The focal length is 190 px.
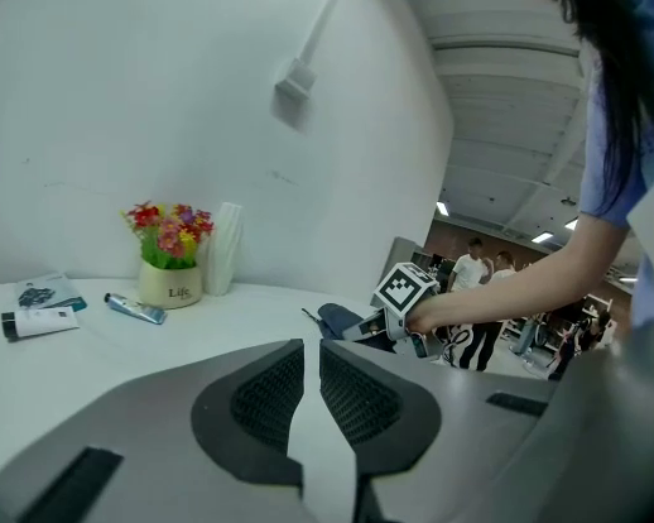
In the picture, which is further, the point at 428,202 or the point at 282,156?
the point at 428,202

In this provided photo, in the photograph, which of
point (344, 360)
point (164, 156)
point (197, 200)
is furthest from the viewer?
point (197, 200)

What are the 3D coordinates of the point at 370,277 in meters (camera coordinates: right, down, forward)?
(0.266, 0.098, 1.159)

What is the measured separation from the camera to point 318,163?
0.564 metres

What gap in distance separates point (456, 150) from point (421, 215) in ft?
5.491

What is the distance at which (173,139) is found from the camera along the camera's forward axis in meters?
0.269

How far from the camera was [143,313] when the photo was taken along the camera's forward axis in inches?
9.28

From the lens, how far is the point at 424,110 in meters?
0.995

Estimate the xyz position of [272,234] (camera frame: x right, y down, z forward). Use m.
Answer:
(-0.160, -0.079, 0.537)

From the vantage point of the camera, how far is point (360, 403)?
0.253 ft

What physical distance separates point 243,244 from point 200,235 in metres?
0.183

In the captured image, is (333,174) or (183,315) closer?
(183,315)

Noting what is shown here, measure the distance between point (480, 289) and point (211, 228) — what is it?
1.605 ft

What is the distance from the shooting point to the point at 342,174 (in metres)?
0.662

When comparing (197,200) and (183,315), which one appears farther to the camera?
(197,200)

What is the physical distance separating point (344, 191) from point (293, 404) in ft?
2.302

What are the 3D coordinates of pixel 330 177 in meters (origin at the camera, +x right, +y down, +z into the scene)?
(0.014, -0.289, 0.620)

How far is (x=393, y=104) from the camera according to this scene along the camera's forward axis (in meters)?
0.731

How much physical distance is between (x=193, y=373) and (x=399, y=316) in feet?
0.923

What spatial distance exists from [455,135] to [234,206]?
108.73 inches

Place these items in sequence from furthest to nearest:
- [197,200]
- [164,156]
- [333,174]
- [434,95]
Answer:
[434,95]
[333,174]
[197,200]
[164,156]

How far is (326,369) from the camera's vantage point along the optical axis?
104mm

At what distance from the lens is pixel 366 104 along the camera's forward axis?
61.2 cm
